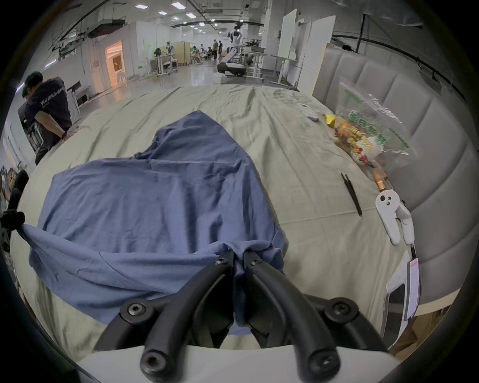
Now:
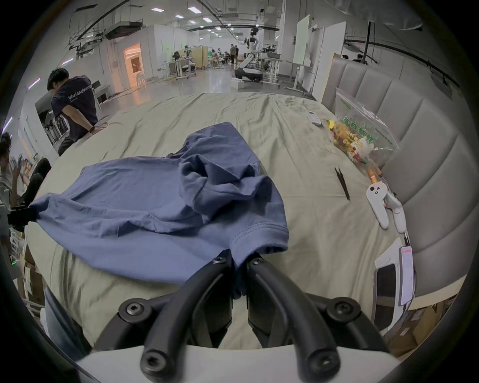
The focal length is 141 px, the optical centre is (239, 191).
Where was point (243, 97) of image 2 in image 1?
[225, 90]
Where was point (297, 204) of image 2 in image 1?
[304, 232]
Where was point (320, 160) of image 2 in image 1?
[324, 164]
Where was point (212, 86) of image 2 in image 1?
[194, 81]
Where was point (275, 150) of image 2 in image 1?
[268, 152]
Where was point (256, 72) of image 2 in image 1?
[239, 66]
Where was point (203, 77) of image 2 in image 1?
[185, 73]
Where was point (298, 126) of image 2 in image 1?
[292, 121]
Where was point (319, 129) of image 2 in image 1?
[316, 124]
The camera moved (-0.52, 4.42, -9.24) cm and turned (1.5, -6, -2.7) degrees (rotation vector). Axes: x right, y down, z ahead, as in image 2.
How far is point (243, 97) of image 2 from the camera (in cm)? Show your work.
Same point in image 1: (225, 90)
Lens distortion: too large to triangulate
Estimated depth ≈ 64.4 cm
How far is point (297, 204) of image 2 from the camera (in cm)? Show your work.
Same point in image 1: (304, 232)
Lens distortion: too large to triangulate
Estimated depth ≈ 27.2 cm
